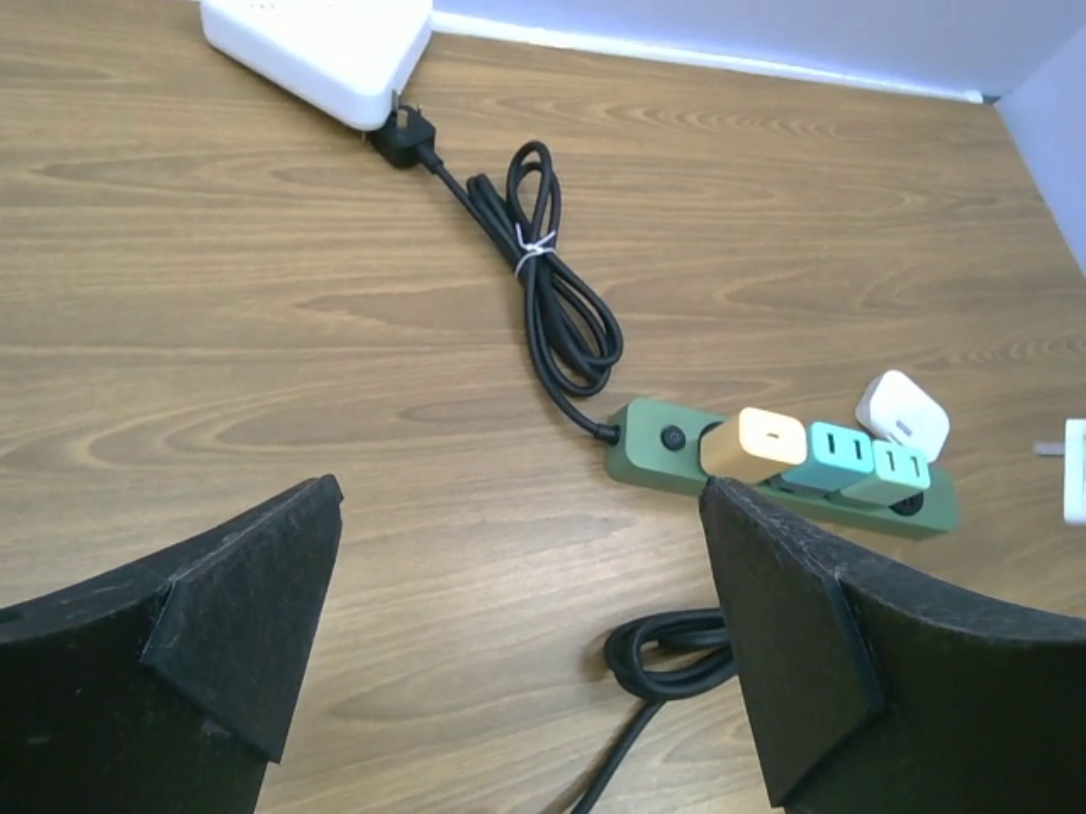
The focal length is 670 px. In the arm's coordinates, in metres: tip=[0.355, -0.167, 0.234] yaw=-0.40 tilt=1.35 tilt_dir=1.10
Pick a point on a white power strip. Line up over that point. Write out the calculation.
White power strip: at (345, 55)
Spot straight below the gripper: (403, 624)
Offset right in the picture ≈ -0.073 m
Offset up in the picture ≈ 0.321 m
Picture right, in the arm's axes = (cos(yaw), sin(yaw)) = (cos(-0.40), sin(-0.40)) = (0.921, -0.389)
Picture up, in the arm's axes = (-sin(yaw), cos(yaw)) = (0.389, 0.921)
Move = offset right × picture right + offset up × picture up = -0.073 × (0.921, -0.389) + 0.321 × (0.389, 0.921) = (0.058, 0.324) m
New position = tip + move = (0.355, -0.167) + (0.058, 0.324) = (0.413, 0.157) m
Length of the move = √(0.058² + 0.324²) = 0.329 m
Lined up before the move (within 0.02 m)? 0.329 ≥ 0.02, so no
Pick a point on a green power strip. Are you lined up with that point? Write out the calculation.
Green power strip: at (654, 458)
Spot straight below the gripper: (403, 624)
Offset right in the picture ≈ 0.132 m
Offset up in the picture ≈ 0.095 m
Picture right, in the arm's axes = (cos(yaw), sin(yaw)) = (cos(-0.40), sin(-0.40)) = (0.921, -0.389)
Picture up, in the arm's axes = (-sin(yaw), cos(yaw)) = (0.389, 0.921)
Move = offset right × picture right + offset up × picture up = 0.132 × (0.921, -0.389) + 0.095 × (0.389, 0.921) = (0.159, 0.036) m
New position = tip + move = (0.355, -0.167) + (0.159, 0.036) = (0.514, -0.131) m
Length of the move = √(0.159² + 0.036²) = 0.163 m
Lined up (within 0.02 m)? 0.163 ≥ 0.02, so no
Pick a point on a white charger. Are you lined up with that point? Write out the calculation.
White charger: at (900, 414)
Spot straight below the gripper: (403, 624)
Offset right in the picture ≈ 0.340 m
Offset up in the picture ≈ 0.158 m
Picture right, in the arm's axes = (cos(yaw), sin(yaw)) = (cos(-0.40), sin(-0.40)) = (0.921, -0.389)
Picture up, in the arm's axes = (-sin(yaw), cos(yaw)) = (0.389, 0.921)
Move = offset right × picture right + offset up × picture up = 0.340 × (0.921, -0.389) + 0.158 × (0.389, 0.921) = (0.375, 0.013) m
New position = tip + move = (0.355, -0.167) + (0.375, 0.013) = (0.730, -0.154) m
Length of the move = √(0.375² + 0.013²) = 0.375 m
Lined up (within 0.02 m)? 0.375 ≥ 0.02, so no
